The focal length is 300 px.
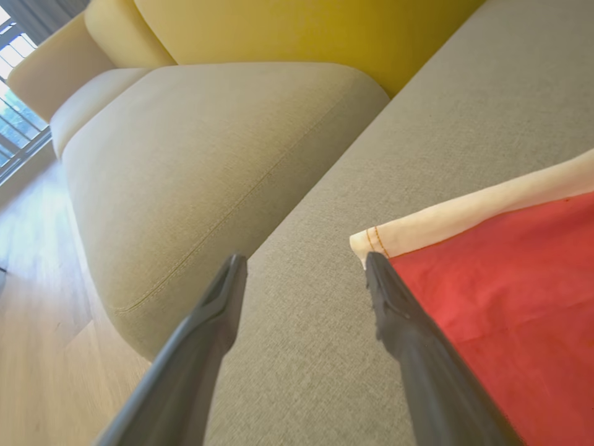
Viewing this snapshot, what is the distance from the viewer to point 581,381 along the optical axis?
0.350 feet

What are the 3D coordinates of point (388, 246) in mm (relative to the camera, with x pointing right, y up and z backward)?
(54, -14, -176)

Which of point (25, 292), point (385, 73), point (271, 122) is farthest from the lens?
point (25, 292)

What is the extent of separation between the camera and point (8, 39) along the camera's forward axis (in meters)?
2.498

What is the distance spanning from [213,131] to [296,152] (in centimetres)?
16.8

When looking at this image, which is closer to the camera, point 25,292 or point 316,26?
point 316,26

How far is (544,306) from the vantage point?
0.416 feet

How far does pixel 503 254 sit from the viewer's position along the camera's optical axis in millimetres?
148

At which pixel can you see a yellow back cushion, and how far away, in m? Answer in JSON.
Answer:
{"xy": [291, 31], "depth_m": 0.602}

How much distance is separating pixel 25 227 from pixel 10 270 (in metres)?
0.446

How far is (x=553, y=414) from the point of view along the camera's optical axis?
4.16 inches

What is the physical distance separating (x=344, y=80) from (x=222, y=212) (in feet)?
0.951

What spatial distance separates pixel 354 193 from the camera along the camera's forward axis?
0.260m

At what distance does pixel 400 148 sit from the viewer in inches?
10.52

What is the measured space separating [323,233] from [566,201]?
15.4 cm

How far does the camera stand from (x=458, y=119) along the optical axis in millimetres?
253

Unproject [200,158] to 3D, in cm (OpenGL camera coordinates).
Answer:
(-15.0, 10.1, -48.0)

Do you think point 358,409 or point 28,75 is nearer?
point 358,409
